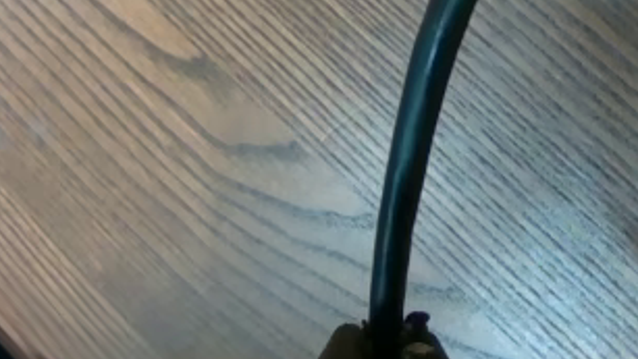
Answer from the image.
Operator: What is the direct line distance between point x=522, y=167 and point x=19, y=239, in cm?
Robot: 22.1 cm
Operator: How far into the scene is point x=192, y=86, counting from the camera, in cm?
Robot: 21.4 cm
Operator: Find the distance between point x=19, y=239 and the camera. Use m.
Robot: 0.298 m
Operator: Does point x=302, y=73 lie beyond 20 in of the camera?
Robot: No
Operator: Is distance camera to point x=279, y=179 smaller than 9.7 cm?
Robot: No
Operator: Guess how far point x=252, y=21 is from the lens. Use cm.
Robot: 19.2 cm
